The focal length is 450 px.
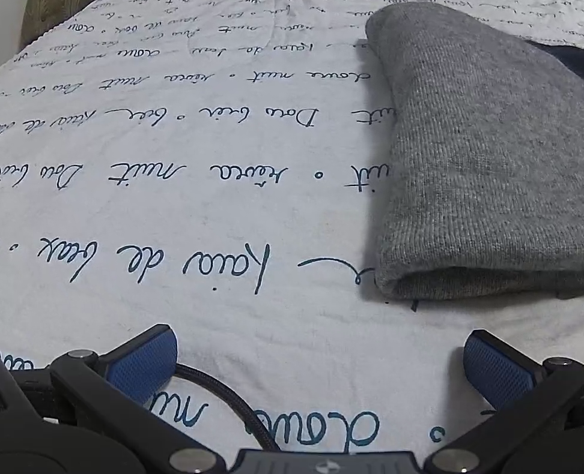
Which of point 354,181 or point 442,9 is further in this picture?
point 442,9

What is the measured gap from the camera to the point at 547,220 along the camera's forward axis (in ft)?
0.490

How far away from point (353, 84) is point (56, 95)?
0.261 m

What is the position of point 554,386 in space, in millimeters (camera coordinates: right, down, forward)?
(53, 31, 77)

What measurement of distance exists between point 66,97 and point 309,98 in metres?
0.214

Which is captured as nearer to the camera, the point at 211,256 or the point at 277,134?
the point at 211,256

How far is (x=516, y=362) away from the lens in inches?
4.06

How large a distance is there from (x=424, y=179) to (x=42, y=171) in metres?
0.229

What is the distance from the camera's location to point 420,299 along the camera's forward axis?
16.6cm

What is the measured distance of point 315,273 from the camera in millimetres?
182

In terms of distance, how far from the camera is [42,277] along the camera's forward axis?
18.7 cm

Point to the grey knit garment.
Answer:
(542, 160)

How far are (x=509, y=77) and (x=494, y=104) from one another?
1.15 inches

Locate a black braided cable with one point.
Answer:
(235, 400)

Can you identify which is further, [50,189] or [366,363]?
[50,189]

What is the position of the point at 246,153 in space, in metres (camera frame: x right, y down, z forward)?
(-0.026, -0.047, 0.251)

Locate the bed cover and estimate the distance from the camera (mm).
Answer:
[121,184], 237 mm

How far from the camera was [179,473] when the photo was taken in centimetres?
6.0

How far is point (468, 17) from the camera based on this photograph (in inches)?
10.70

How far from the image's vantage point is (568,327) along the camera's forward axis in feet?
0.483
